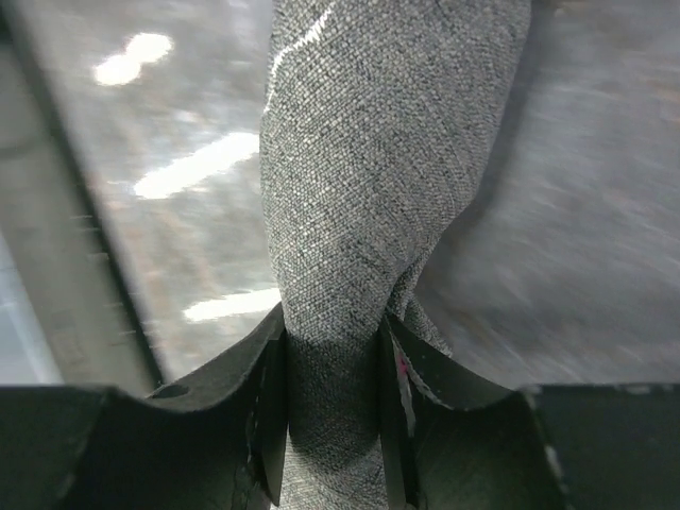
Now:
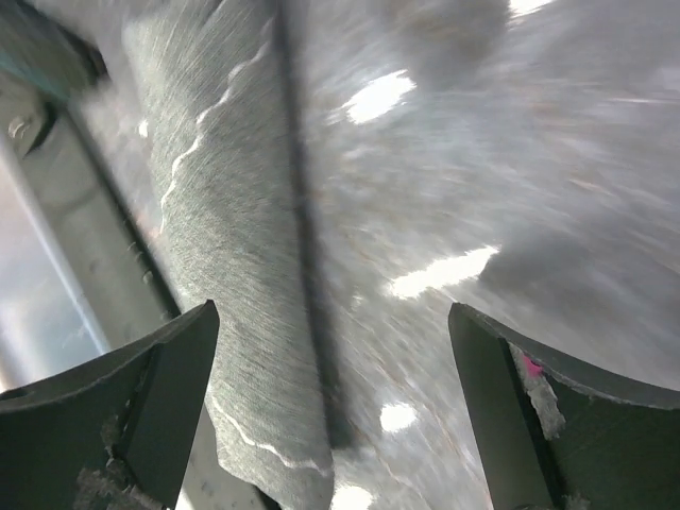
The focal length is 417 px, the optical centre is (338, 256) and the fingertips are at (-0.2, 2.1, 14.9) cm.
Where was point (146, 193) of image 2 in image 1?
[108, 152]
